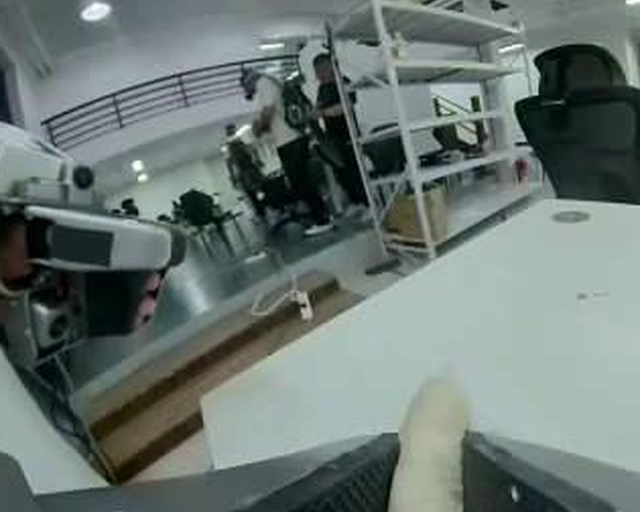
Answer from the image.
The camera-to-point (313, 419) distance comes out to 20.2 centimetres.
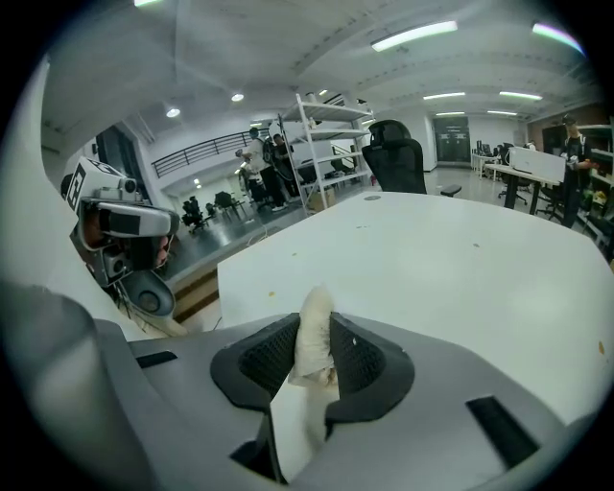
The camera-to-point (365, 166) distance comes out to 324.3 centimetres.
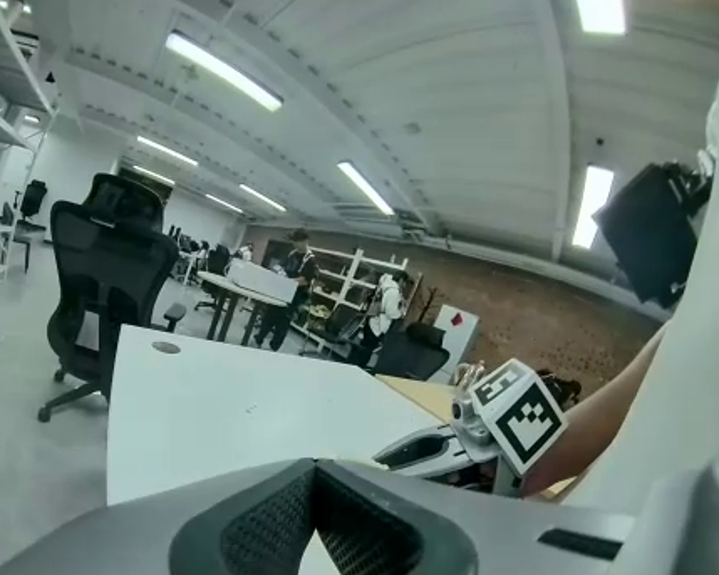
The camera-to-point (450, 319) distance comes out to 351.1 centimetres.
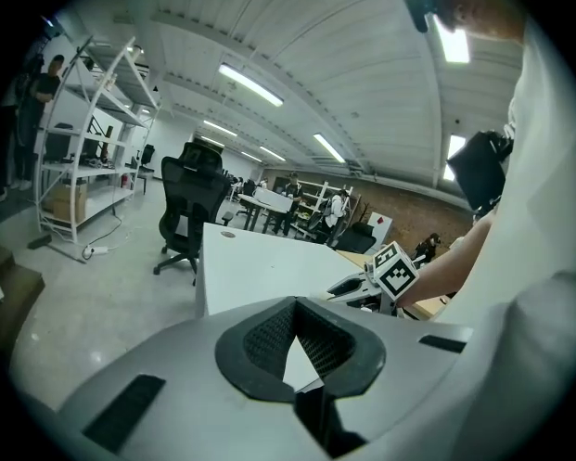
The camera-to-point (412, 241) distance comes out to 286.3 centimetres.
